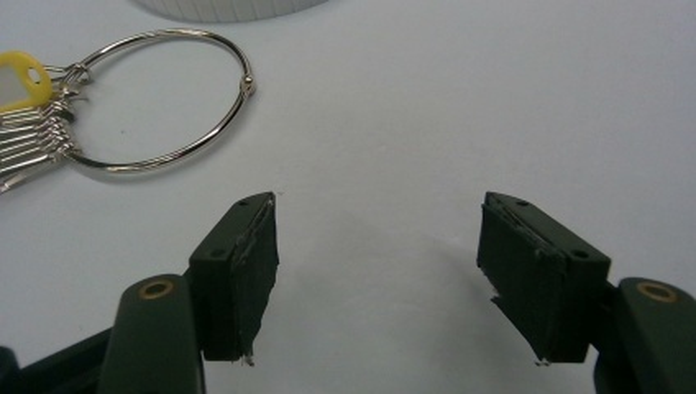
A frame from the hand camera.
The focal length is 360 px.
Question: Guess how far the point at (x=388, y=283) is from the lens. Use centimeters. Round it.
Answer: 12 cm

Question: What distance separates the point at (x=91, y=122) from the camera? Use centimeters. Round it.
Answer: 16 cm

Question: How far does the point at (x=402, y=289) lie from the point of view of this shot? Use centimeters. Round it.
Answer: 11 cm

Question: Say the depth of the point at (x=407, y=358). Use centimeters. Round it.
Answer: 10 cm

